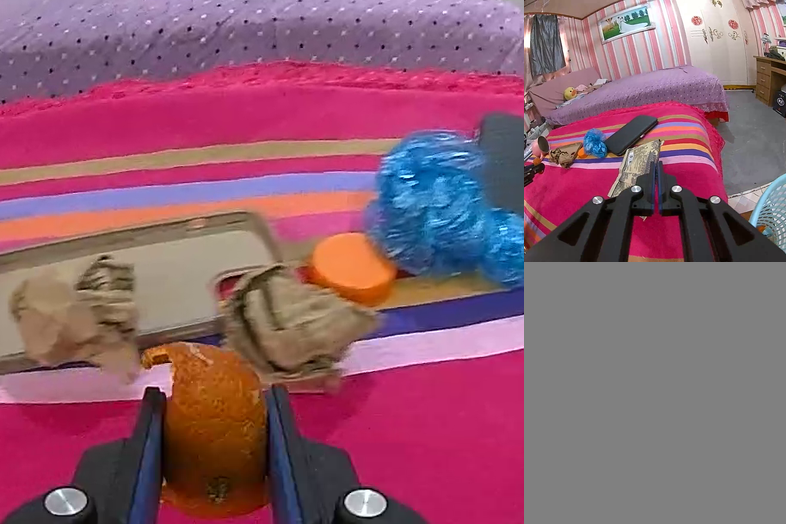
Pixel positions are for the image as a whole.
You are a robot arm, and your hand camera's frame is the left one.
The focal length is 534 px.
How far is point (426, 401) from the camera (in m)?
0.182
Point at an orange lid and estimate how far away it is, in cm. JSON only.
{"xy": [350, 281], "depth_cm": 22.3}
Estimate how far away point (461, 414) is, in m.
0.176
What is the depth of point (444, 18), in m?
0.850
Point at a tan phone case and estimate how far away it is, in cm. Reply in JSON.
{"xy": [178, 275], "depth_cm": 24.1}
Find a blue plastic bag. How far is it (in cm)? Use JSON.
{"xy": [445, 217], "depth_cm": 21.3}
